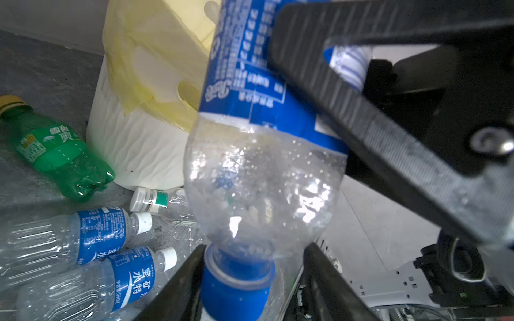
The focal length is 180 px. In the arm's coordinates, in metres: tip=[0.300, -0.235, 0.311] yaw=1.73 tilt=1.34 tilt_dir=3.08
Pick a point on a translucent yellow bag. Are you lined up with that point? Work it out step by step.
Translucent yellow bag: at (170, 27)
Where the gripper would land, going straight down: (255, 255)
Error right in the image ≈ -0.096 m
Error up in the image ≈ 0.143 m
Image right, in the arm's axes = (cos(yaw), sin(yaw)) = (cos(1.73), sin(1.73)) = (-0.159, 0.987)
Image up, in the arm's axes = (-sin(yaw), cos(yaw)) = (-0.987, -0.159)
Move = error right × image right + error up × image up = -0.096 × (-0.159, 0.987) + 0.143 × (-0.987, -0.159) = (-0.126, -0.117) m
New position = tip + move = (0.300, -0.235) + (-0.126, -0.117) = (0.174, -0.352) m
Distance to move = √((-0.126)² + (-0.117)²) = 0.172 m
Lined up (within 0.02 m)? 0.172 ≥ 0.02, so no
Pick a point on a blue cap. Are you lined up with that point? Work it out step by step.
Blue cap: at (234, 299)
Where the gripper would land, going straight down: (255, 255)
Error right in the image ≈ -0.017 m
Error up in the image ≈ -0.020 m
Image right, in the arm's axes = (cos(yaw), sin(yaw)) = (cos(1.73), sin(1.73)) = (-0.159, 0.987)
Image up, in the arm's axes = (-sin(yaw), cos(yaw)) = (-0.987, -0.159)
Move = error right × image right + error up × image up = -0.017 × (-0.159, 0.987) + (-0.020) × (-0.987, -0.159) = (0.022, -0.014) m
New position = tip + move = (0.300, -0.235) + (0.022, -0.014) = (0.322, -0.249) m
Distance to move = √(0.022² + (-0.014)²) = 0.026 m
Lined up (within 0.02 m)? 0.026 ≥ 0.02, so no
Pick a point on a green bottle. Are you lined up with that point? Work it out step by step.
Green bottle: at (50, 146)
Where the gripper would land, going straight down: (255, 255)
Error right in the image ≈ -0.154 m
Error up in the image ≈ 0.145 m
Image right, in the arm's axes = (cos(yaw), sin(yaw)) = (cos(1.73), sin(1.73)) = (-0.159, 0.987)
Image up, in the arm's axes = (-sin(yaw), cos(yaw)) = (-0.987, -0.159)
Move = error right × image right + error up × image up = -0.154 × (-0.159, 0.987) + 0.145 × (-0.987, -0.159) = (-0.119, -0.175) m
New position = tip + move = (0.300, -0.235) + (-0.119, -0.175) = (0.181, -0.410) m
Distance to move = √((-0.119)² + (-0.175)²) = 0.212 m
Lined up (within 0.02 m)? 0.212 ≥ 0.02, so no
